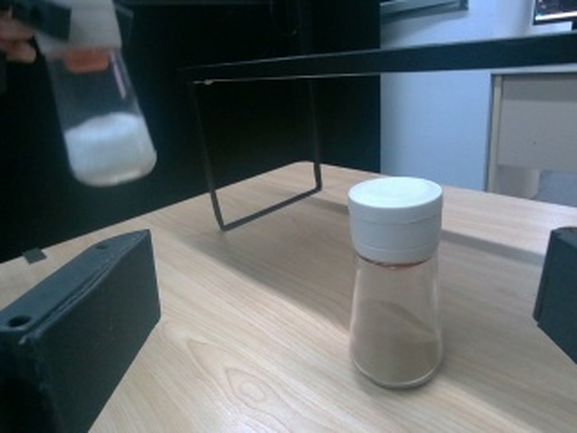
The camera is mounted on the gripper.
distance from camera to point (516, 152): 5 feet
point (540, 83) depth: 5 feet
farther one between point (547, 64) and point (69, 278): point (547, 64)
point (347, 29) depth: 6 feet
